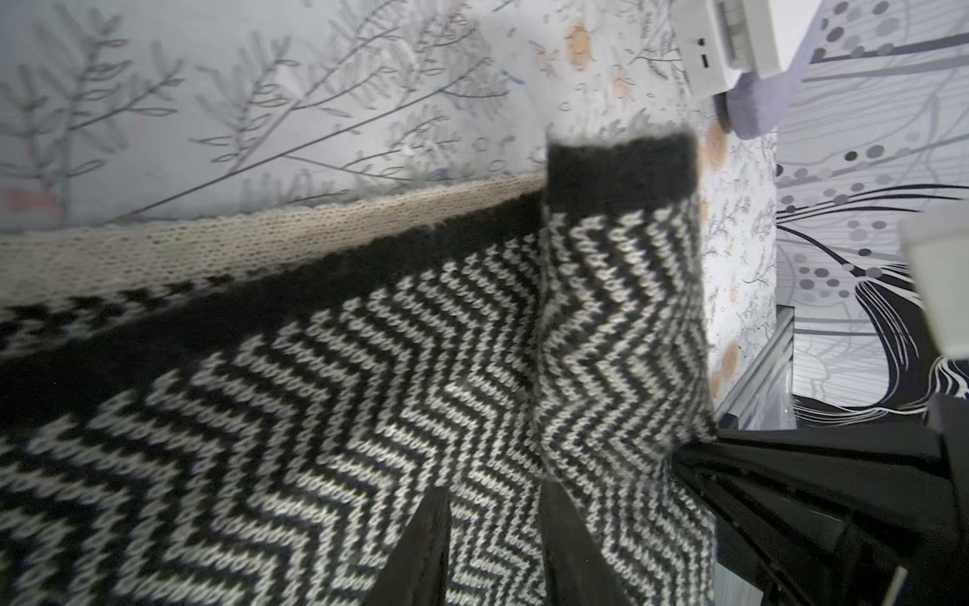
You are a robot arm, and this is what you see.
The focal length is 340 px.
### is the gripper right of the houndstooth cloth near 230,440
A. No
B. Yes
B

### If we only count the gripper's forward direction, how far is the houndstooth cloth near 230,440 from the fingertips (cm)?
0.9 cm

